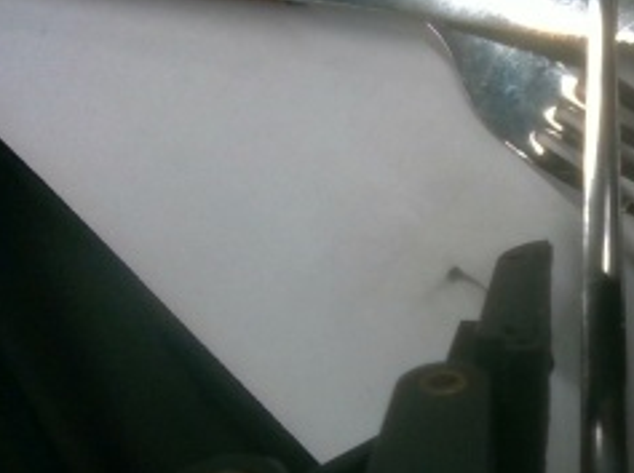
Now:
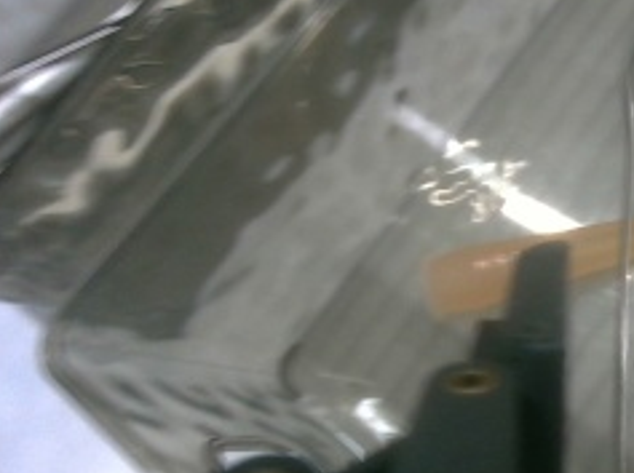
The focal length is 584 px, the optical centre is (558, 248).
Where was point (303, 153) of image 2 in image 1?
out of view
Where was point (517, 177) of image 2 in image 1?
out of view
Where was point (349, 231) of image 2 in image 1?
out of view
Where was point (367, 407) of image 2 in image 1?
out of view
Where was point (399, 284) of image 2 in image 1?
out of view
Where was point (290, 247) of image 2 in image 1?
out of view
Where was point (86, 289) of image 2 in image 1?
out of view
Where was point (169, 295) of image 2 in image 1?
out of view
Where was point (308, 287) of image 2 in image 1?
out of view
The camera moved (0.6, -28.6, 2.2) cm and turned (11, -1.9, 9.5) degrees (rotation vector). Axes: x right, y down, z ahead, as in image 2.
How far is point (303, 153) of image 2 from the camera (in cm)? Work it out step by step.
In image 1: out of view, so can't triangulate
Depth by eye ≈ 21.1 cm
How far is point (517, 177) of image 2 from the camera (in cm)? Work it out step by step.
In image 1: out of view, so can't triangulate
Depth by eye ≈ 19.5 cm
